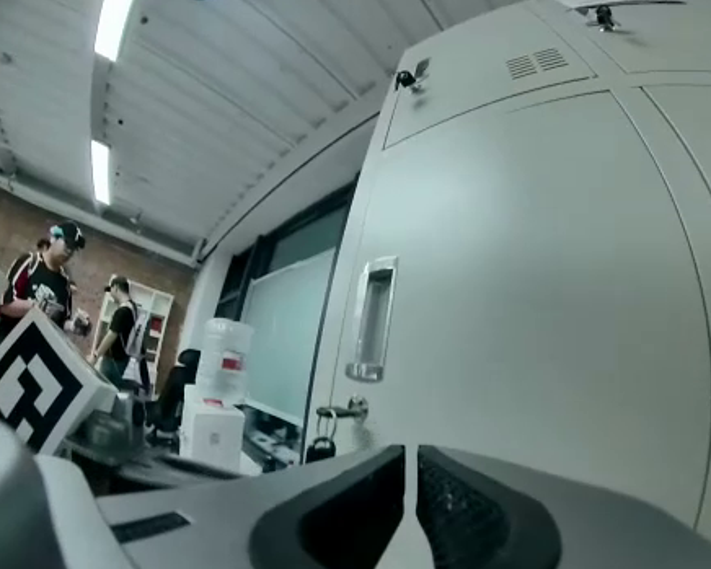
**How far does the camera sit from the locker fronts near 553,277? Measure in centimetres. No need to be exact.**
11 cm

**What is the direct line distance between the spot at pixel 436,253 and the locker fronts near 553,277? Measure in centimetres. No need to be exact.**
9 cm

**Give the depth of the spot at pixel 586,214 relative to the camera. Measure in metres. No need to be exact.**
0.11 m

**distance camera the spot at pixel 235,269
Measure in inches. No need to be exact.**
136 in

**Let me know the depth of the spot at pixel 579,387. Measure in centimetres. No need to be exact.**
8 cm

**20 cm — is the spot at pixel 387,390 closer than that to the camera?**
yes

